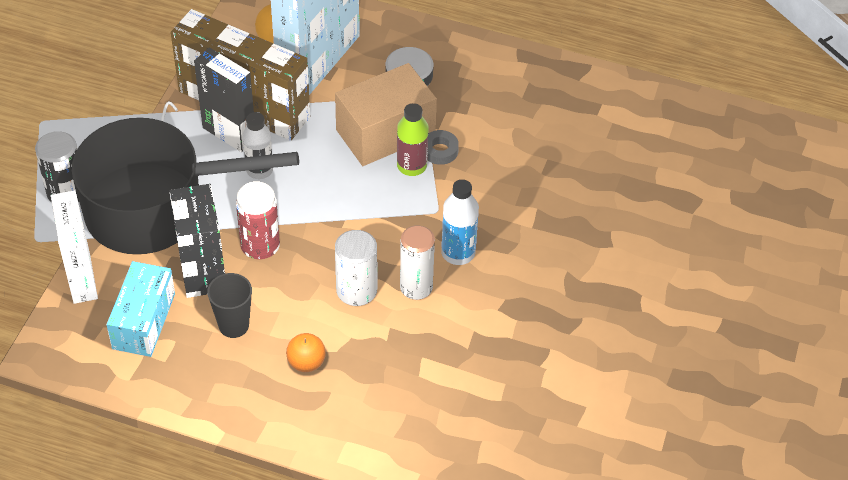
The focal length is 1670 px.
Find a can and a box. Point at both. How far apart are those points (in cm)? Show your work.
Can: pixel (56, 162), depth ≈ 268.8 cm
Box: pixel (380, 111), depth ≈ 279.7 cm
Offset across the image ≈ 52.8 cm
Depth offset = 279.7 − 268.8 = 10.9 cm
Total distance = √(offset across the image² + depth offset²) = √(52.8² + 10.9²) = 53.9 cm
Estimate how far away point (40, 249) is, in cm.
362.4
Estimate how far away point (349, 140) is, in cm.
285.4
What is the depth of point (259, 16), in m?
2.980
